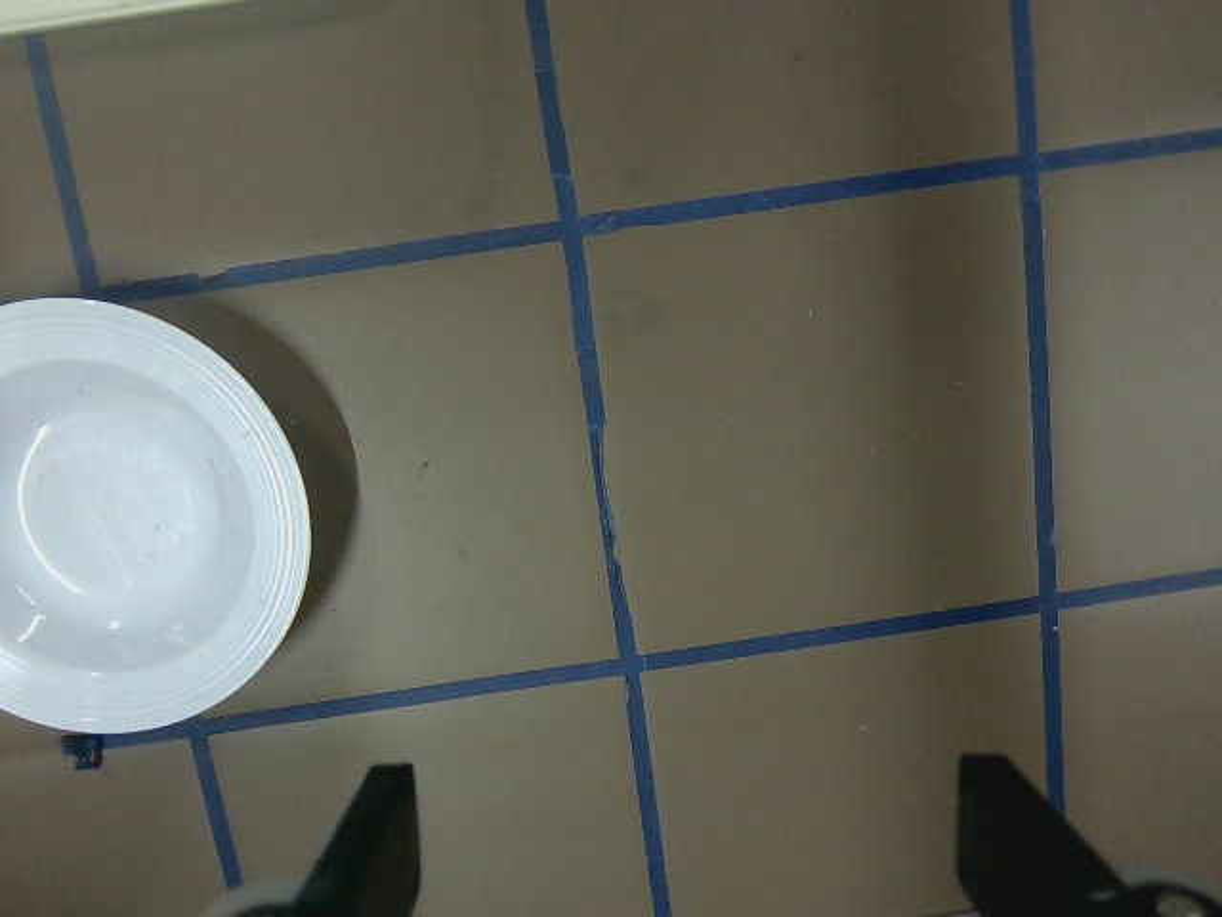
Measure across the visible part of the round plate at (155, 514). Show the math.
Real span ≈ 21.1 cm
Edge pixels: (154, 319), (154, 726)
Span in the image = 726 − 319 = 407 px
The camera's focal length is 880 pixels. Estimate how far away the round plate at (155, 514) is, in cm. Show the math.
Depth = focal length × real span / span in the image = 880 × 21.1 / 407 = 45.6 cm
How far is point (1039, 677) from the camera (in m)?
0.51
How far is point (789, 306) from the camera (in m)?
0.47
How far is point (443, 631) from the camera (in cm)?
48.9
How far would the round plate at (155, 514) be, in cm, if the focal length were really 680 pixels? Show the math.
Depth = focal length × real span / span in the image = 680 × 21.1 / 407 = 35.3 cm
